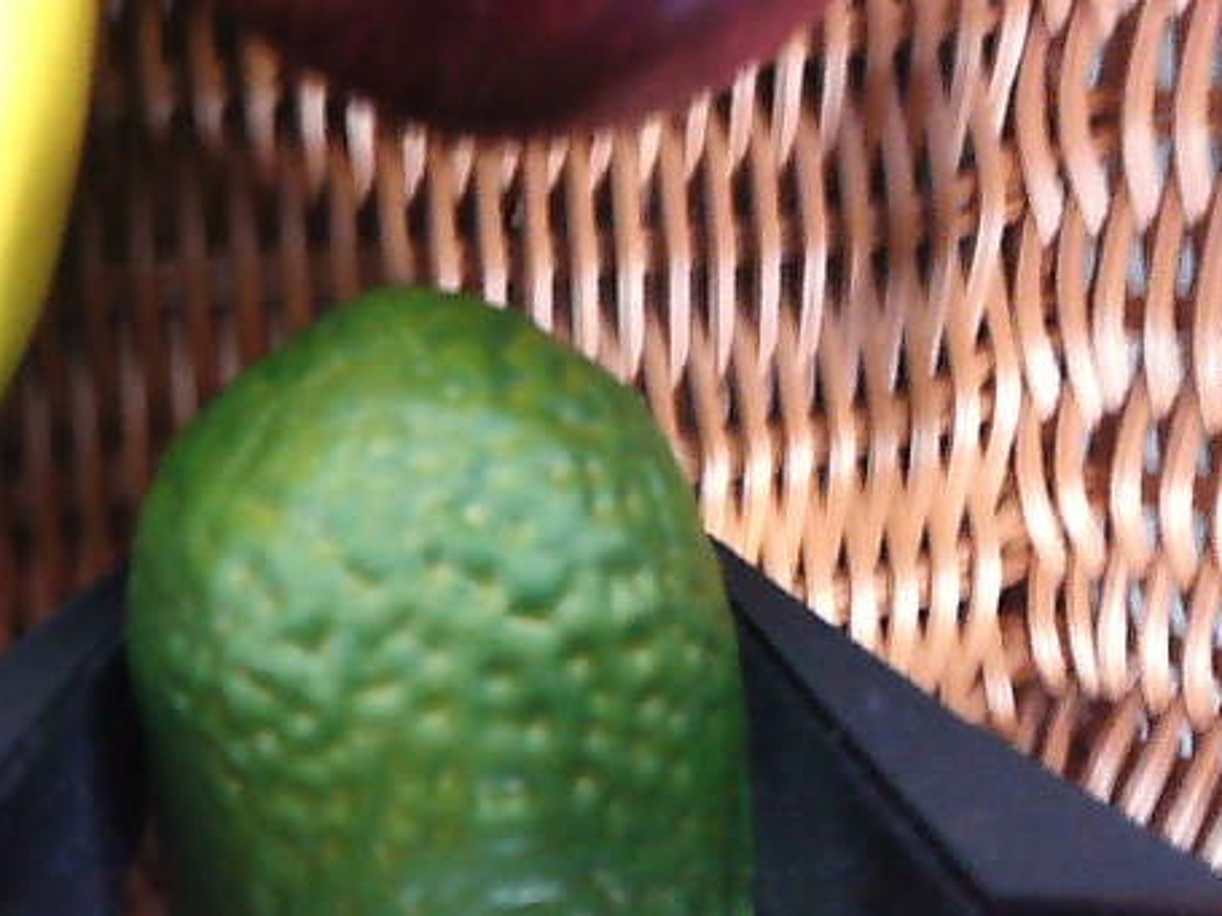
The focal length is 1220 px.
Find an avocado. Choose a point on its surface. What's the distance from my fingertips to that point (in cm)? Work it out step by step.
Where the fingertips would meet: pixel (446, 573), depth ≈ 12.3 cm
Avocado: pixel (441, 632), depth ≈ 8.2 cm
Ahead = object depth − fingertip depth = 8.2 − 12.3 = -4.1 cm
Right of the fingertips ≈ -0.1 cm
Down from the fingertips ≈ -0.6 cm
Distance = √(ahead² + right² + down²) = √((-4.1)² + (-0.1)² + (-0.6)²) = 4.1 cm
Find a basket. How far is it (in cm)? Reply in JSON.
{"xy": [954, 310], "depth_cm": 14.1}
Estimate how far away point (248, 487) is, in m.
0.089
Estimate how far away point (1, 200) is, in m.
0.103
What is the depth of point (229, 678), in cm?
8.4
